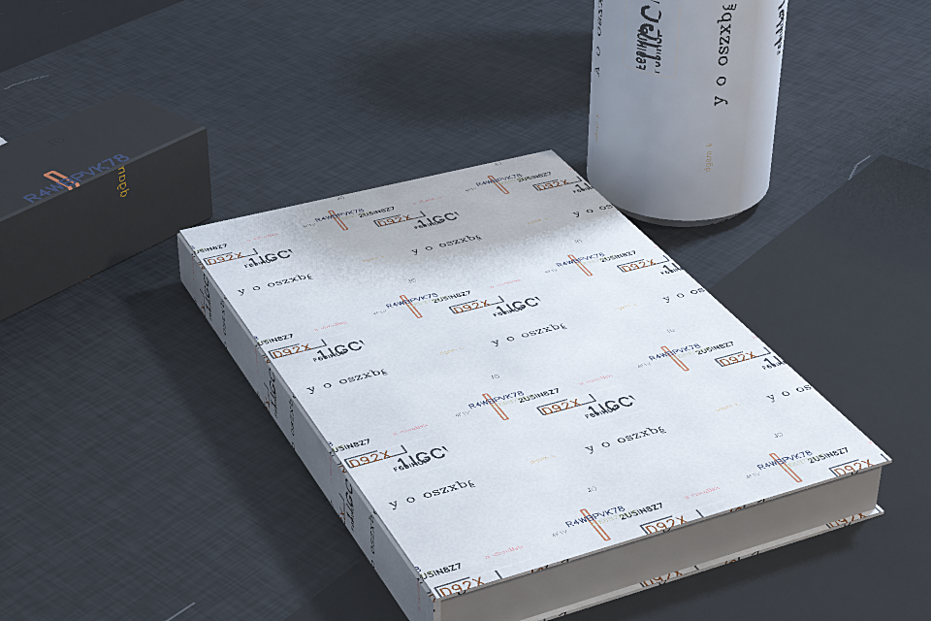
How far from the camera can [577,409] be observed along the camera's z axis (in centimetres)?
56.3

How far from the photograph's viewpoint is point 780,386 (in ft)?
1.883

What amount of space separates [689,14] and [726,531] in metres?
0.195

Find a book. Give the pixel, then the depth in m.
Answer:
(521,392), 0.570 m

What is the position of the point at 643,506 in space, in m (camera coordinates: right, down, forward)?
(0.048, 0.053, 0.525)

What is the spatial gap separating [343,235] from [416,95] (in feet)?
0.494

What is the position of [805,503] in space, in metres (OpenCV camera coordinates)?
(0.094, 0.053, 0.540)

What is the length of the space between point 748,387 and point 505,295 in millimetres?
87

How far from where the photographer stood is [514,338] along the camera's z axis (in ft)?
1.953

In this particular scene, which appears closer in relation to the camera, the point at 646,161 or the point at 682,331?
the point at 682,331

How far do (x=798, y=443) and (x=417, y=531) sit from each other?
0.114 m

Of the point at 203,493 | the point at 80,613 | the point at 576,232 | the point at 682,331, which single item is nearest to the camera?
the point at 80,613

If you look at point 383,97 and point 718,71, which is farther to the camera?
point 383,97

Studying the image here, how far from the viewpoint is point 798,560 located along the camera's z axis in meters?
0.536

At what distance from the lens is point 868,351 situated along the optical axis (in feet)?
2.051

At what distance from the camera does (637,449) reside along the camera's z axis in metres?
0.547

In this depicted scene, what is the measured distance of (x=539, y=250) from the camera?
2.099 feet

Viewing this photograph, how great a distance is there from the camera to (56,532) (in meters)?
0.546
